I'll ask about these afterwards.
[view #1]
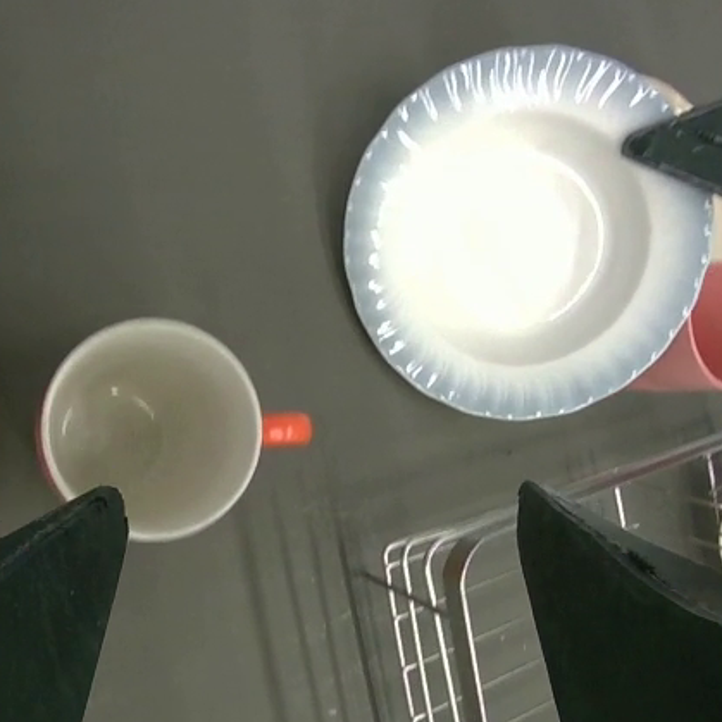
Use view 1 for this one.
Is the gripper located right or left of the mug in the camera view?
right
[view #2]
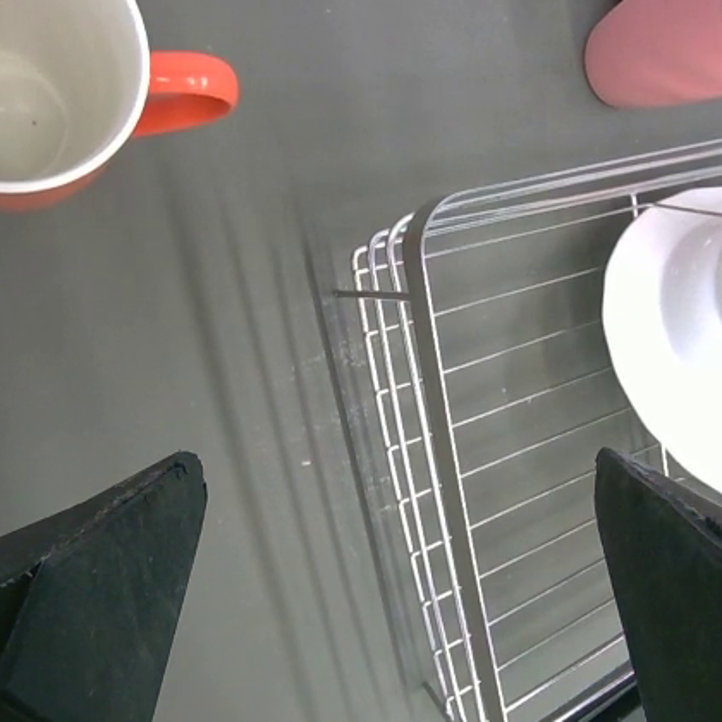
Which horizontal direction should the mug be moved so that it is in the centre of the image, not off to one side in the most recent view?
left
